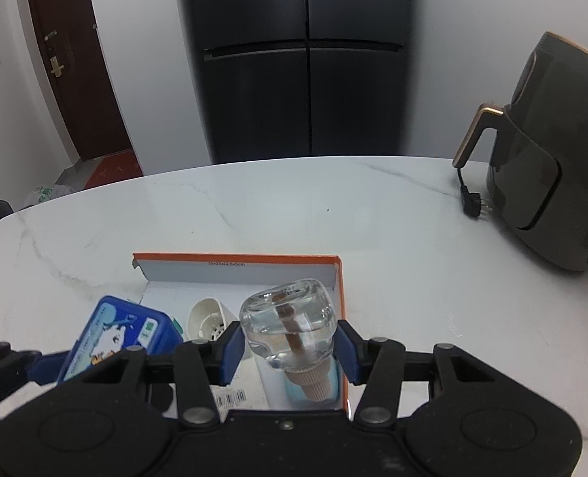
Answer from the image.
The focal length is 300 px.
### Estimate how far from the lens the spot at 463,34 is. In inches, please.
Looks like 26.8 in.

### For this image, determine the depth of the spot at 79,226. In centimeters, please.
The camera is 42.4 cm from the spot at 79,226.

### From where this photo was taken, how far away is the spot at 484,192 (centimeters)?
42.1 cm, roughly.

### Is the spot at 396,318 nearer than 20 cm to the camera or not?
no

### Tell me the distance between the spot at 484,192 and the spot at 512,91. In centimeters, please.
Close to 43.5 cm.

